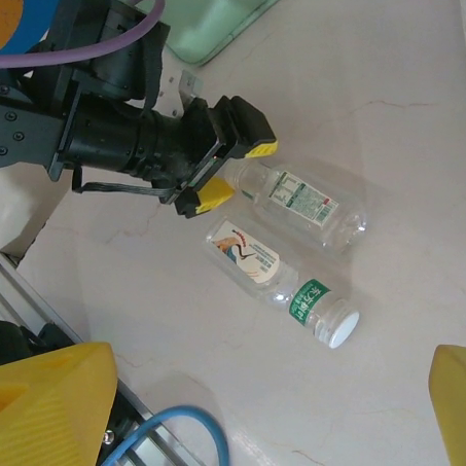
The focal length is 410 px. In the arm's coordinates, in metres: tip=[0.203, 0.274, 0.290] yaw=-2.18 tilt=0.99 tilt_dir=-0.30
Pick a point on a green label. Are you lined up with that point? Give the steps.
Green label: at (314, 290)
Where the gripper would land, going straight down: (418, 401)
Error right in the picture ≈ -0.066 m
Error up in the picture ≈ 0.087 m
Picture right, in the arm's axes = (cos(yaw), sin(yaw)) = (cos(-2.18), sin(-2.18)) = (-0.572, -0.820)
Picture up, in the arm's axes = (-sin(yaw), cos(yaw)) = (0.820, -0.572)
Move = error right × picture right + error up × picture up = -0.066 × (-0.572, -0.820) + 0.087 × (0.820, -0.572) = (0.109, 0.004) m
Target = tip + move = (0.203, 0.274) + (0.109, 0.004) = (0.312, 0.278) m
Length of the move = √(0.109² + 0.004²) = 0.109 m
Lined up (within 0.02 m)? 0.109 ≥ 0.02, so no
